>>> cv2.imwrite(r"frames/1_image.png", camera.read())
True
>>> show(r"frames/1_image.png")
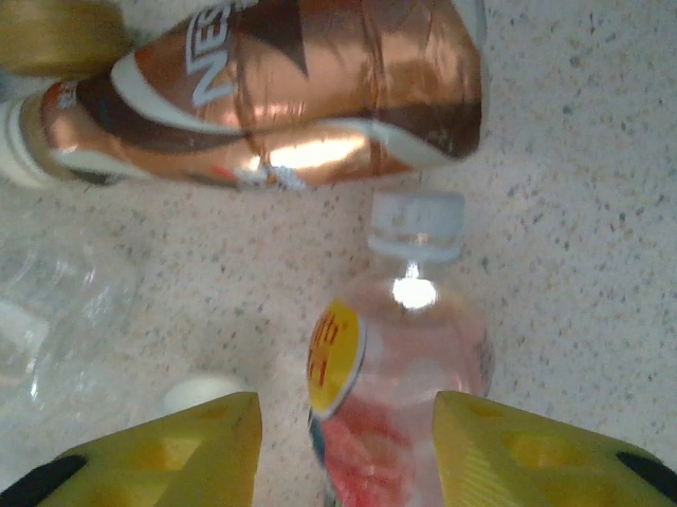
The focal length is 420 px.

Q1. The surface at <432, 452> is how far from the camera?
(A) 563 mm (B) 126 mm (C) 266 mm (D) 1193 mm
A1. (B) 126 mm

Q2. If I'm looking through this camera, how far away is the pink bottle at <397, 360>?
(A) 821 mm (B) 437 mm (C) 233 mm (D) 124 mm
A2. (D) 124 mm

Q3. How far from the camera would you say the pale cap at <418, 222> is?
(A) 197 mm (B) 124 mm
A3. (B) 124 mm

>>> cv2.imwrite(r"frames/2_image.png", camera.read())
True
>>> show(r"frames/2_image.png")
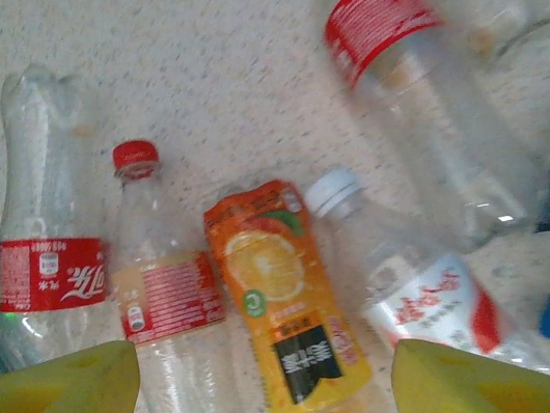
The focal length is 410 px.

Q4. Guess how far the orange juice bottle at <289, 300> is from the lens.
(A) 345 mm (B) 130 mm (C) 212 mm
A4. (C) 212 mm

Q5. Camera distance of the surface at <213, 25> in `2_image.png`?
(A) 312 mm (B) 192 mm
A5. (A) 312 mm

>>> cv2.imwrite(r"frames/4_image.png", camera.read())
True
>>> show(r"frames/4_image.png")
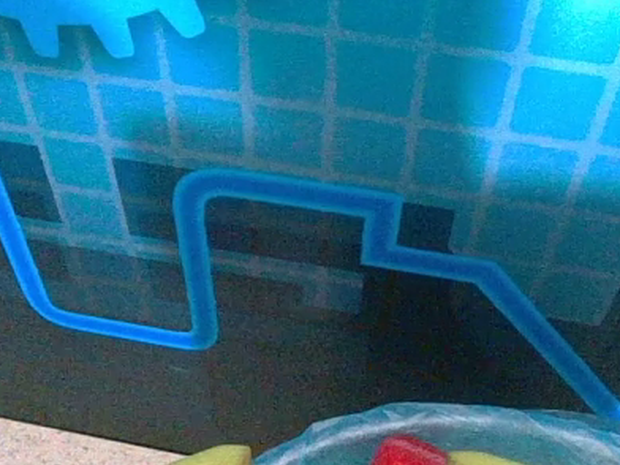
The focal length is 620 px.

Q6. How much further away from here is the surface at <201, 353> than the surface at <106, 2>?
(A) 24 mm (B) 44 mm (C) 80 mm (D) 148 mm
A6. (D) 148 mm

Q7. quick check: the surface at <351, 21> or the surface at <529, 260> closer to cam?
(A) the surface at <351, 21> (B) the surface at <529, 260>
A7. (A) the surface at <351, 21>

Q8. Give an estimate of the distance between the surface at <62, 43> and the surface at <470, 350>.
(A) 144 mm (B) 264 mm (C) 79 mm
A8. (B) 264 mm

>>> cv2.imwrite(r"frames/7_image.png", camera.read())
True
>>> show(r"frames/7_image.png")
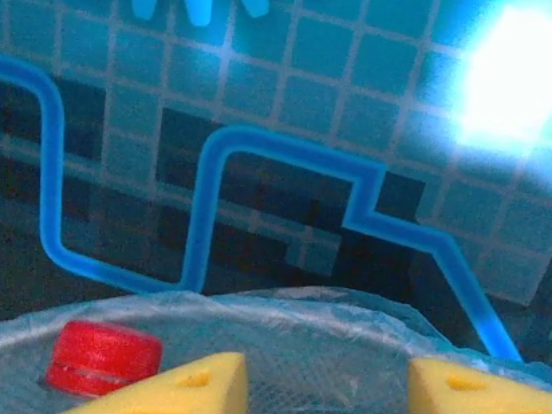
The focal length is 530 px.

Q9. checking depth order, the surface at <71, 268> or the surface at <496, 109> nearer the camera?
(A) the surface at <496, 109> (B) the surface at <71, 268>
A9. (A) the surface at <496, 109>

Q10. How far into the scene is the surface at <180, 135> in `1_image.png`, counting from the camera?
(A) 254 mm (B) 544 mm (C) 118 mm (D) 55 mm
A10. (C) 118 mm

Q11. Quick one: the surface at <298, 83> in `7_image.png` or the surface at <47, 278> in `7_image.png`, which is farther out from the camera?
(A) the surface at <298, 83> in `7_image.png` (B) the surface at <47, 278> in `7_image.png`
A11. (B) the surface at <47, 278> in `7_image.png`

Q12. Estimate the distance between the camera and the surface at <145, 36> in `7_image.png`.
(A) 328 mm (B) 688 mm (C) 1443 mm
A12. (A) 328 mm

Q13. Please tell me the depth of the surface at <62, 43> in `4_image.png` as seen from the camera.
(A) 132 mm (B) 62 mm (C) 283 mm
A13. (C) 283 mm

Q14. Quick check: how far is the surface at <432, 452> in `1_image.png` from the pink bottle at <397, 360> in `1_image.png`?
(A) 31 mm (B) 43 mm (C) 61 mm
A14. (A) 31 mm

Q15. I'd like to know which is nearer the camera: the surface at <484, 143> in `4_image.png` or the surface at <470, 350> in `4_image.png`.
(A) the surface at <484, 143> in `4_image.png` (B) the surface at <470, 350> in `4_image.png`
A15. (A) the surface at <484, 143> in `4_image.png`

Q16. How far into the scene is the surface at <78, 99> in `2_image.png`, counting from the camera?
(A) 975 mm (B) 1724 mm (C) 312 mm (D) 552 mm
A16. (C) 312 mm

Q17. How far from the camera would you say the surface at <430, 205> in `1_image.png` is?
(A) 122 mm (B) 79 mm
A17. (A) 122 mm

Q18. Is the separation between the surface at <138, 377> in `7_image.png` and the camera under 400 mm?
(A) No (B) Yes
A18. (B) Yes

